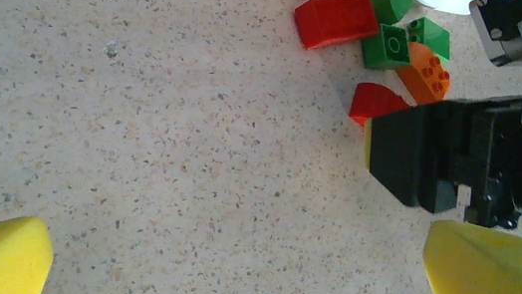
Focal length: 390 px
Prompt: If the right side of the image is trimmed away right up to the gripper, is the green lego at pixel x=387, y=52 removed?
A: yes
B: no
Response: A

Prompt: Viewing the camera frame through a mirror by mistake, on which side of the gripper would the green lego at pixel x=387, y=52 seem to be, left or right?
A: left
B: right
Response: A

